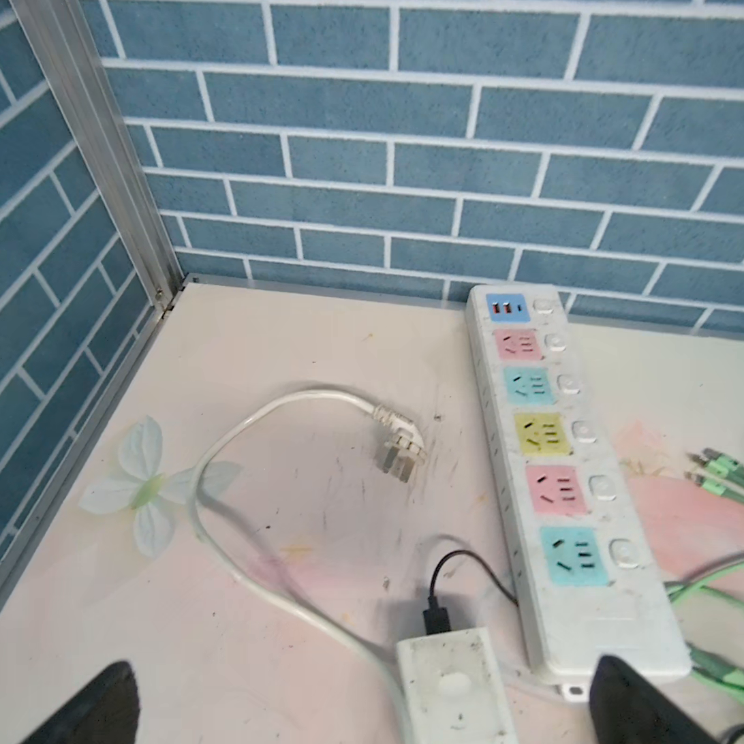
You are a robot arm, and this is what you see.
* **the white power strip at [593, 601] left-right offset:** Right 5.5 inches.
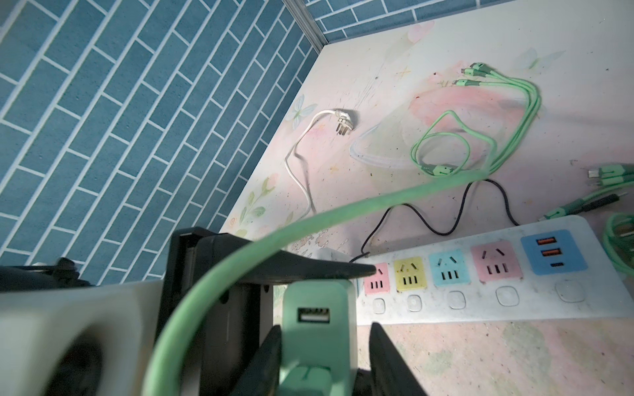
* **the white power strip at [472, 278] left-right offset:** Right 6.1 inches.
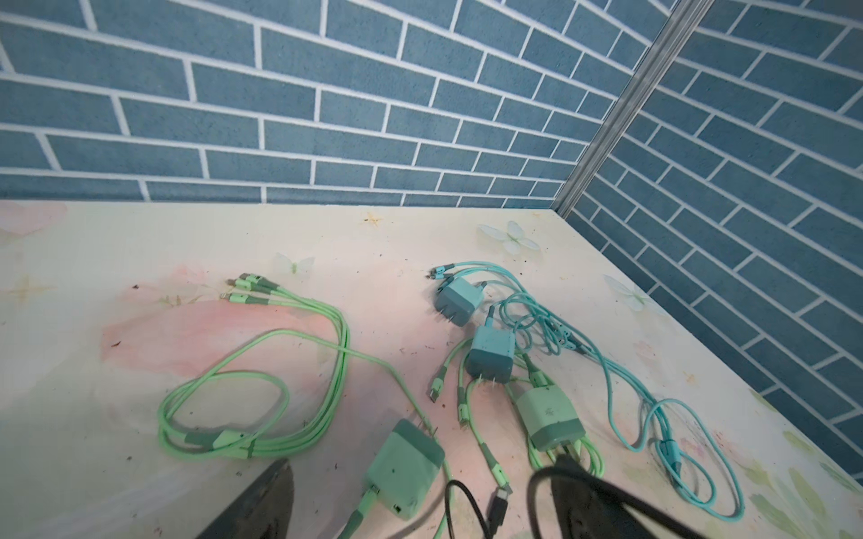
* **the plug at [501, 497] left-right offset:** Right 2.6 inches.
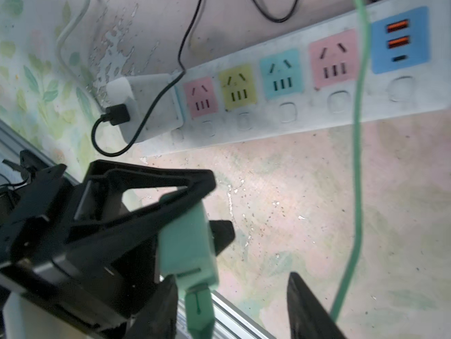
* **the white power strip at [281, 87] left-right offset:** Right 1.9 inches.
